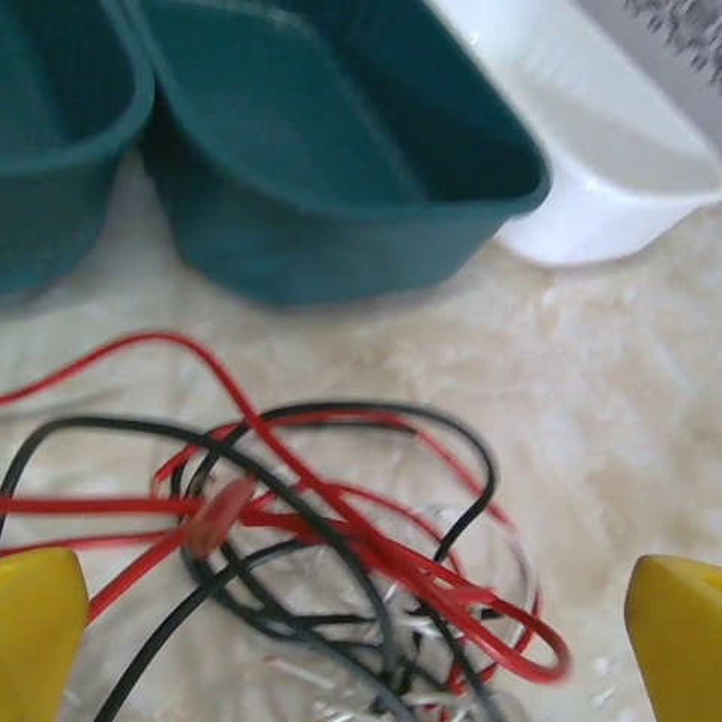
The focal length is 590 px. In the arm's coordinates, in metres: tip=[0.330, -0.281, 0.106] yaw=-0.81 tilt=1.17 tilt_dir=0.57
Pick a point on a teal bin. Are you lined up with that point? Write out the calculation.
Teal bin: at (15, 104)
Going straight down, the gripper lands at: (218, 683)
Error right in the image ≈ -0.116 m
Error up in the image ≈ 0.196 m
Image right, in the arm's axes = (cos(yaw), sin(yaw)) = (cos(-0.81), sin(-0.81)) = (0.689, -0.724)
Image up, in the arm's axes = (-sin(yaw), cos(yaw)) = (0.724, 0.689)
Move = error right × image right + error up × image up = -0.116 × (0.689, -0.724) + 0.196 × (0.724, 0.689) = (0.062, 0.219) m
Target = tip + move = (0.330, -0.281) + (0.062, 0.219) = (0.392, -0.062) m
Distance to move = √(0.062² + 0.219²) = 0.228 m
Lined up (within 0.02 m)? 0.228 ≥ 0.02, so no
